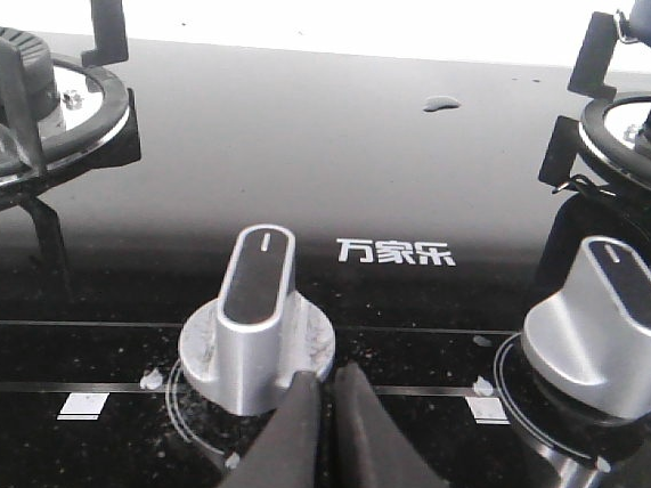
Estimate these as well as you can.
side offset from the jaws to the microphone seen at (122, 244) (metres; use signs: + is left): not found
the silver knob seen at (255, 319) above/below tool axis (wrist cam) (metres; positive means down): -0.008
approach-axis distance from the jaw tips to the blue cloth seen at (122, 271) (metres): not in frame
